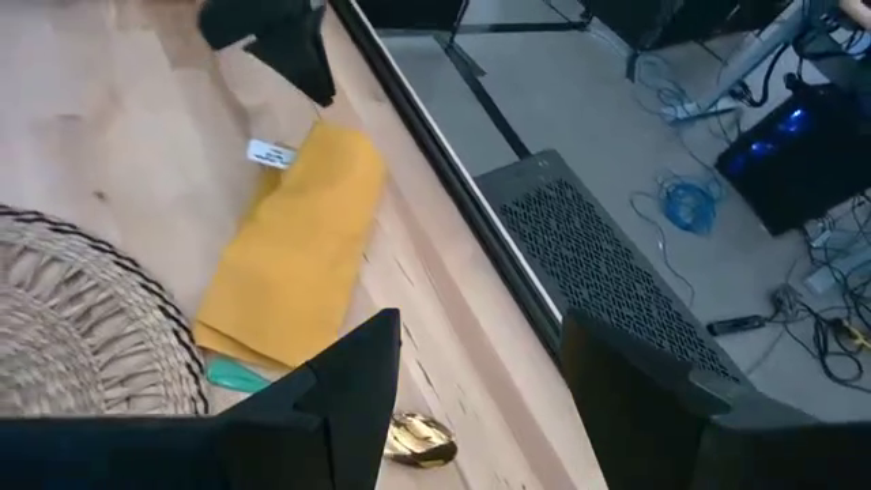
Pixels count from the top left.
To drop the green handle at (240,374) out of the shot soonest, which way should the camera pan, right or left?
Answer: Right
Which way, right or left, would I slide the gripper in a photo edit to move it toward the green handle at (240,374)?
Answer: Left
